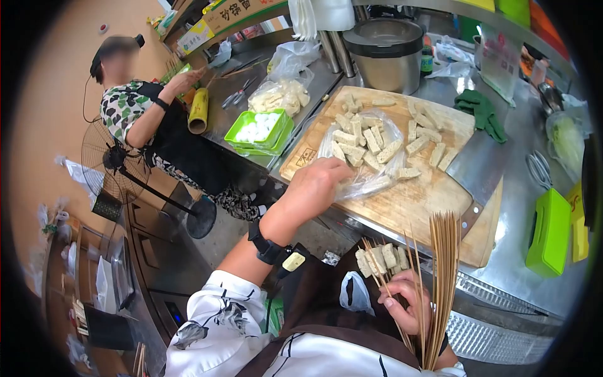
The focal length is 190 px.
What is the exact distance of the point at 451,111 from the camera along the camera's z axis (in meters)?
0.34

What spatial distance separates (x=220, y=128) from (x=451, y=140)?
0.80 m

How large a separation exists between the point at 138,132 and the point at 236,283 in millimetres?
591

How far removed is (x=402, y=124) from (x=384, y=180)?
0.563 feet

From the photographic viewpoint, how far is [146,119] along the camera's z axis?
1.520 feet

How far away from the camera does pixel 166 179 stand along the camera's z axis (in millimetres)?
1344

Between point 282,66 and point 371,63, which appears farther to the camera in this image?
point 282,66

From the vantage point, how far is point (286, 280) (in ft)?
1.98

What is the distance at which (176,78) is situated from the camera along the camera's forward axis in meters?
0.52

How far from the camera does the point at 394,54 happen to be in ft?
1.03

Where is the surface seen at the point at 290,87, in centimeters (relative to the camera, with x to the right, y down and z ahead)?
(-3.9, -28.8, 53.6)

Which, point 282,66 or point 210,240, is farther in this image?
point 210,240

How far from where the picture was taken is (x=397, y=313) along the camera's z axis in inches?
8.32

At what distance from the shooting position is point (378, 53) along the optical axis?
0.32 meters

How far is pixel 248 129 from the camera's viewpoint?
1.682 feet

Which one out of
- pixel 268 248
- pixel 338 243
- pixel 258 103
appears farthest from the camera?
pixel 338 243

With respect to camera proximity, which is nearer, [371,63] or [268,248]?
[268,248]

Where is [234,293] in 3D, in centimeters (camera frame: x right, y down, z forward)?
(-10.8, 17.5, 25.5)

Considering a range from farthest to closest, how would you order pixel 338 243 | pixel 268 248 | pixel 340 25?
pixel 338 243 → pixel 340 25 → pixel 268 248

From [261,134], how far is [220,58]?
1280 mm

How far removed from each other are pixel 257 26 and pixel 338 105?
2.37 m

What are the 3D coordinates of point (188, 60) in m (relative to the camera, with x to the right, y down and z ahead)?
(-1.027, -1.092, 1.240)

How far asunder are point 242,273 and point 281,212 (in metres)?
0.13
